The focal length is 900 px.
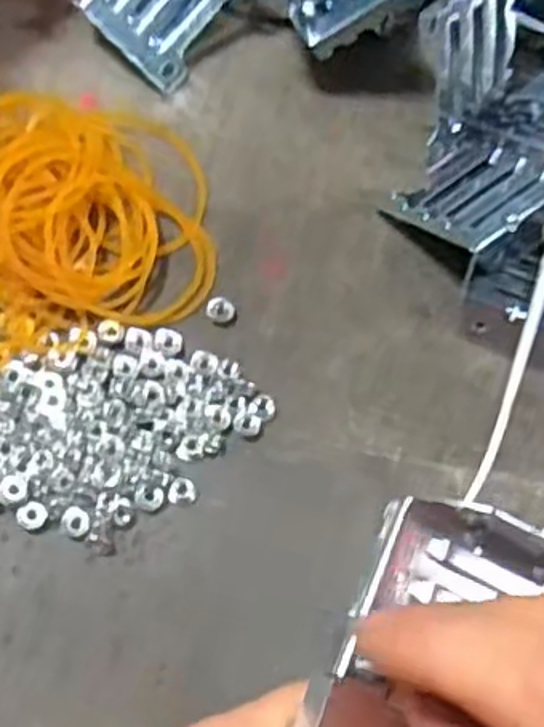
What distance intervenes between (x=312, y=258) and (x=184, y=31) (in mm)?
101

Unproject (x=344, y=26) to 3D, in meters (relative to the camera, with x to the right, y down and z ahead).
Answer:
(0.024, -0.116, 0.345)

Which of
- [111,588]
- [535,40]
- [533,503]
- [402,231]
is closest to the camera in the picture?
[111,588]

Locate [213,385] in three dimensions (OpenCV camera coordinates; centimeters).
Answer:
(-2.0, 0.8, 30.0)

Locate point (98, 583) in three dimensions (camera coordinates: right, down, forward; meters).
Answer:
(-0.054, 0.068, 0.268)

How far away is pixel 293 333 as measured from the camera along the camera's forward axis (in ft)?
1.040

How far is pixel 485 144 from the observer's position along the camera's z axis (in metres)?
0.356

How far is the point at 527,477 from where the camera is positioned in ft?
1.003

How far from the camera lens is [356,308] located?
12.83 inches

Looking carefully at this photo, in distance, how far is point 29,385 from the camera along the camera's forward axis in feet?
0.945

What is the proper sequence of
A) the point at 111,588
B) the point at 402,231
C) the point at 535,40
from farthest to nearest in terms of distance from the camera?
1. the point at 535,40
2. the point at 402,231
3. the point at 111,588

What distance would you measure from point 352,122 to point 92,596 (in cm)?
20.4

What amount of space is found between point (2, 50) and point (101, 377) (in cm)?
14.3

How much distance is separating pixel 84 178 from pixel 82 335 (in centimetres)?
5.5

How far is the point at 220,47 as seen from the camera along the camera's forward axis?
14.40 inches

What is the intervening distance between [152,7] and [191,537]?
0.198m

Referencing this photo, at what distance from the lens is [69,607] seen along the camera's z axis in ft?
0.865

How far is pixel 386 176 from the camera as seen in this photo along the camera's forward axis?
35.0 centimetres

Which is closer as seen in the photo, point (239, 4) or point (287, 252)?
point (287, 252)

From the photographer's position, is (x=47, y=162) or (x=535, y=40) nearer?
(x=47, y=162)

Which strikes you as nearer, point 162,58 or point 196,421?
point 196,421

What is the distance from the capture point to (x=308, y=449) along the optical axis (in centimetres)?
29.9

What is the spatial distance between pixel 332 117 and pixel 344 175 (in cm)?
2.6
